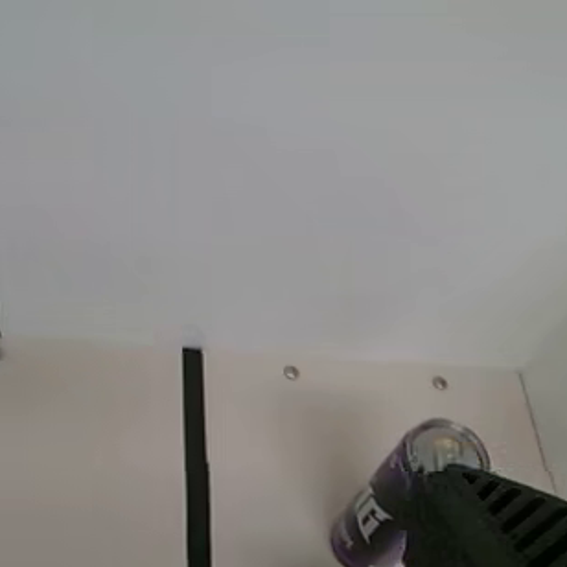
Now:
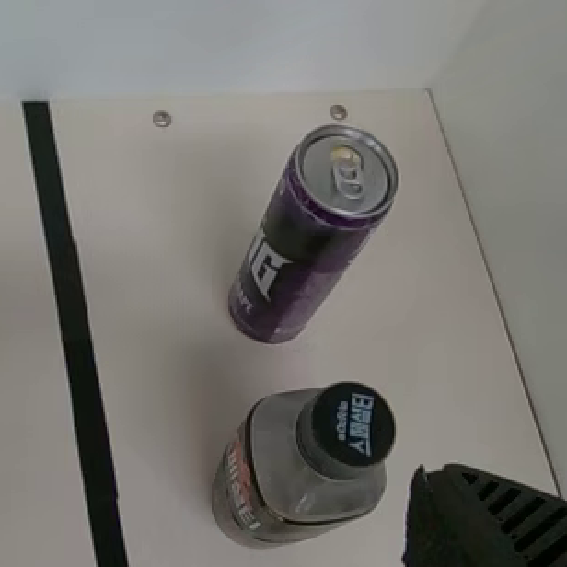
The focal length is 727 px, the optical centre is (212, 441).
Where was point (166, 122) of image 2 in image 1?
[294, 375]
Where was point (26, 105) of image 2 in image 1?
[185, 351]
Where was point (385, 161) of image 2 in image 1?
[480, 452]
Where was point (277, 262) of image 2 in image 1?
[380, 515]
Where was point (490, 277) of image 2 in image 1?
hidden
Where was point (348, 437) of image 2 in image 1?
out of view
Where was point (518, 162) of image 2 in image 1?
out of view
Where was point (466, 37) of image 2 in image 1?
[554, 338]
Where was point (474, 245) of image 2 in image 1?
hidden
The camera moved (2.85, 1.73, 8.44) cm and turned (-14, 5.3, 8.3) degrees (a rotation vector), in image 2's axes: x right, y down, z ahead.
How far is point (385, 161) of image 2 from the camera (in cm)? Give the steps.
Match in image 1: (480, 452)
Lens distortion: small
Without the rotation = (480, 452) rotated by (14, -5.3, -8.3) degrees = (399, 240)
Disparity in y = 240 - 161 = 79 px
Pixels from centre = 240 - 441 = -201 px
Depth = (focal length × move down - pixels from centre × move ahead) / disparity = (727 × 1.73 - (-201) × 8.44) / 79 = (1257.71 - (-1696.44)) / 79 = 2954.15 / 79 = 37.4 cm
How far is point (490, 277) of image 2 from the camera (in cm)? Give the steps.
Match in image 1: hidden, so can't triangulate
Depth ≈ 54.6 cm
